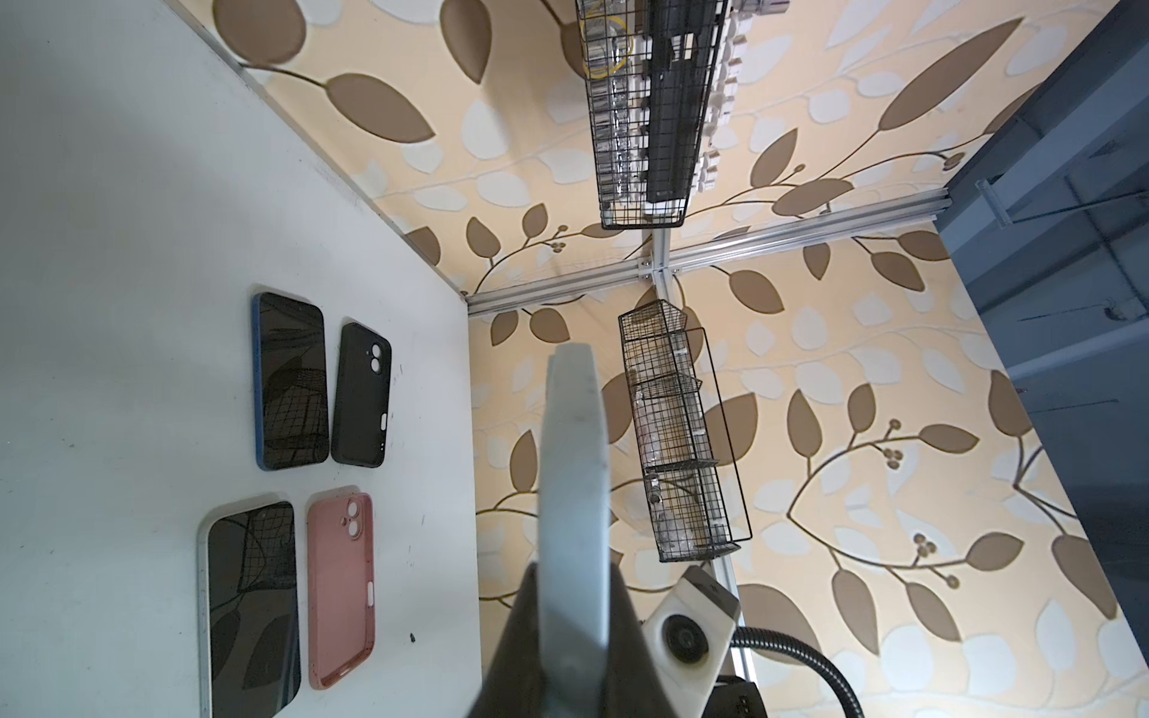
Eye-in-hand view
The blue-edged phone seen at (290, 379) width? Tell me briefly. 64 millimeters, roughly.
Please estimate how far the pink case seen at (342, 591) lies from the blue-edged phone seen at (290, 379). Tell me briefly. The distance is about 197 millimeters.
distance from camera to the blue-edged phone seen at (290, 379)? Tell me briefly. Approximately 367 millimeters.
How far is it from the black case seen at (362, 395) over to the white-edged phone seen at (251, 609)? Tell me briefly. About 212 millimeters apart.
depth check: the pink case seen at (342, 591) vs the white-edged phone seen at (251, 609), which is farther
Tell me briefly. the pink case
